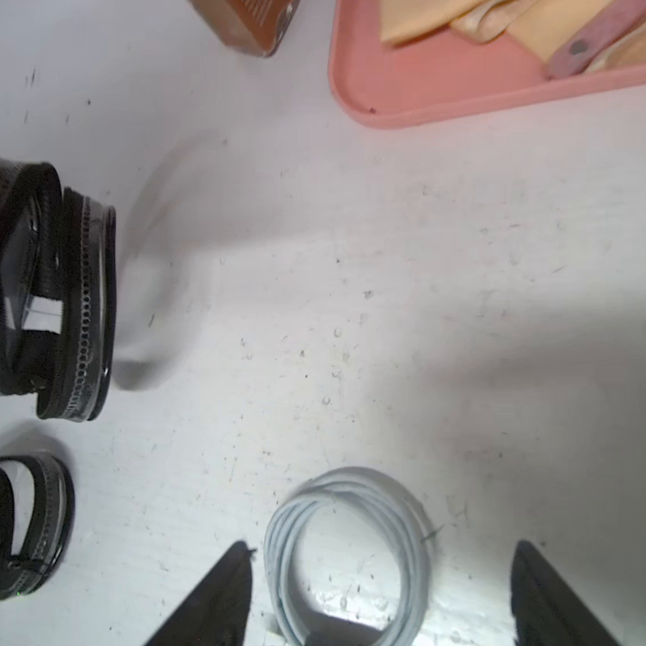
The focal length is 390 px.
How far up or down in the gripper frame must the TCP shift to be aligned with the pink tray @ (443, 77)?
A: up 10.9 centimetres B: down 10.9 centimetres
A
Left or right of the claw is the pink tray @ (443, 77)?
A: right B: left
A
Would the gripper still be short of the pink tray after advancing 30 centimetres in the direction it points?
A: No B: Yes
A
